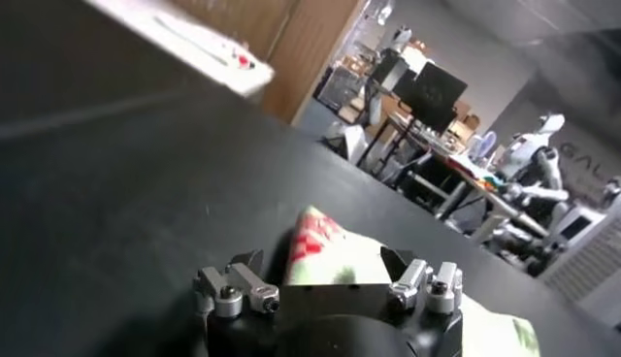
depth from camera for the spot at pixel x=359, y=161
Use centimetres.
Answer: It's 346.5 centimetres away.
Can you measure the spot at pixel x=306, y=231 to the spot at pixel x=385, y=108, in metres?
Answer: I get 4.255 metres.
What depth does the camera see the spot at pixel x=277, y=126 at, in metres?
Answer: Roughly 0.552 metres from the viewpoint.
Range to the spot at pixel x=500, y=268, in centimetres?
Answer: It's roughly 60.4 centimetres from the lens.
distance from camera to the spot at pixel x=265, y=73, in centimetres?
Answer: It's 93.9 centimetres away.
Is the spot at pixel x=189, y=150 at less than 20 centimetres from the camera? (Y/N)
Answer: N
